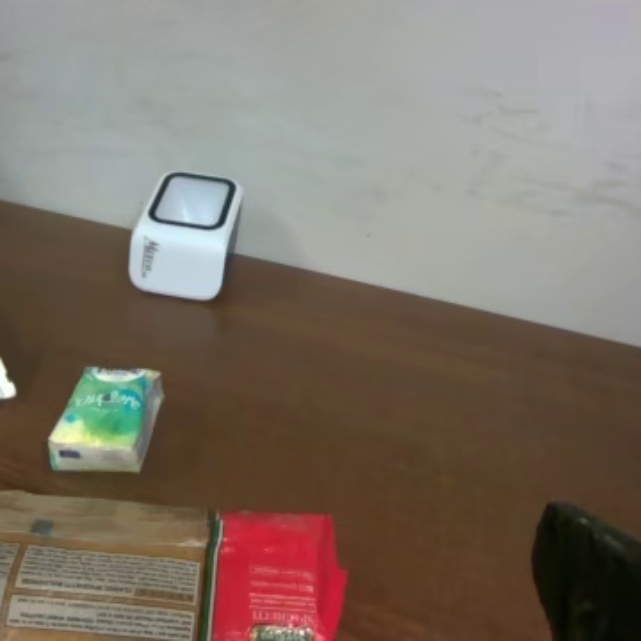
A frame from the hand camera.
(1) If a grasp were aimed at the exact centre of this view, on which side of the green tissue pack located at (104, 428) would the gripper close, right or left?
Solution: Right
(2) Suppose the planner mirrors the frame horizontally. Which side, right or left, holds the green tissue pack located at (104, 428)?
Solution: Right
